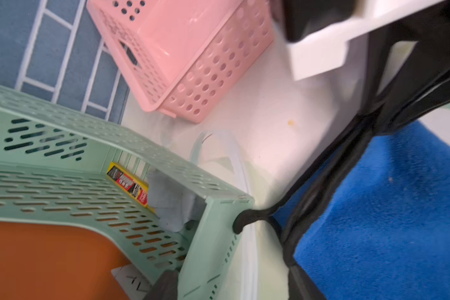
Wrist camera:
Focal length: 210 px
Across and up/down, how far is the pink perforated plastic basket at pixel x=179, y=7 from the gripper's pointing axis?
left 8.7 centimetres; up 11.9 centimetres
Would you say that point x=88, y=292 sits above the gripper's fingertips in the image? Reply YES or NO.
NO
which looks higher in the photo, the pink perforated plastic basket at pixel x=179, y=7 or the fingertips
the pink perforated plastic basket at pixel x=179, y=7
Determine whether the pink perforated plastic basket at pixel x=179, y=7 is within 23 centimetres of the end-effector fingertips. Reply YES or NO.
NO
